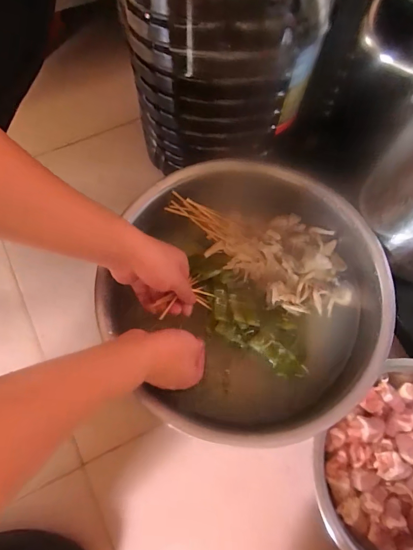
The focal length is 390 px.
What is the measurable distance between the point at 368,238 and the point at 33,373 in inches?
17.27

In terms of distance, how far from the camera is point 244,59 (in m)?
0.417

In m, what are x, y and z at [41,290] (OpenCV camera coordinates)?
(-0.277, 0.025, 0.651)

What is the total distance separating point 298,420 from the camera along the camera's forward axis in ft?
1.544

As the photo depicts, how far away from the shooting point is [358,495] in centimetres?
49.7

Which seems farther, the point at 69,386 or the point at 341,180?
the point at 341,180

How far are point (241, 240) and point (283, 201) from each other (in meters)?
0.113

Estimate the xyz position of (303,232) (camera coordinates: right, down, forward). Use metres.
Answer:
(0.144, -0.064, 0.579)

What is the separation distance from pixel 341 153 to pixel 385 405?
1.390ft

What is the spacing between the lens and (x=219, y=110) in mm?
494

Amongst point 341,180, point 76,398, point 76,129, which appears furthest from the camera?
point 341,180

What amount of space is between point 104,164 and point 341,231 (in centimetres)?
40.2

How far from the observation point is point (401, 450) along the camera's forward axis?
20.31 inches

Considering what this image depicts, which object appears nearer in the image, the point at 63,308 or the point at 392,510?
the point at 392,510

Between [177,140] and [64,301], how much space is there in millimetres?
329

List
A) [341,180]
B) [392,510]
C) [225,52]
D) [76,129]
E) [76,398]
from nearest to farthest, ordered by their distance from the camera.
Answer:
1. [76,398]
2. [225,52]
3. [392,510]
4. [76,129]
5. [341,180]

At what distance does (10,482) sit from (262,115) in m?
0.469

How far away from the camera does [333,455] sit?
1.683 feet

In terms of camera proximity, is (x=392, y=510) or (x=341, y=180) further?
(x=341, y=180)

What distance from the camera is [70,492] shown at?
525mm

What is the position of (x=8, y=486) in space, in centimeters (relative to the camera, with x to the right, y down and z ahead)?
(-12.1, 13.0, 24.0)

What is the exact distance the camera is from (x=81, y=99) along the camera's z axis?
1.993ft

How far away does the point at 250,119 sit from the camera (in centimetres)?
51.0
